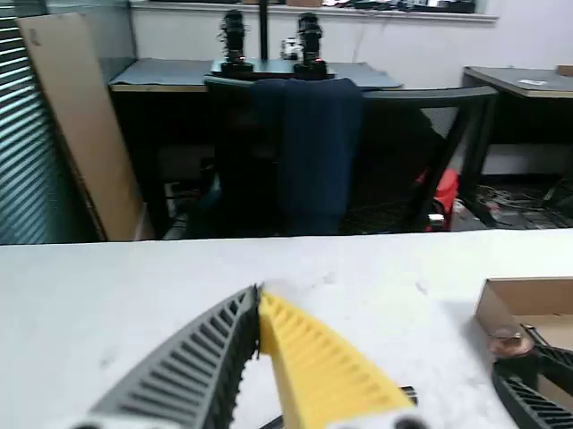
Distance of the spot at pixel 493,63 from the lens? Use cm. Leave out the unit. 199.5
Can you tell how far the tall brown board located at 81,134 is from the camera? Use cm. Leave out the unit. 104.5
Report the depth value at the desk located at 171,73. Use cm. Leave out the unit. 149.4
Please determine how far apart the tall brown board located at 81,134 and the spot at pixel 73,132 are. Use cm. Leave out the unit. 4.6
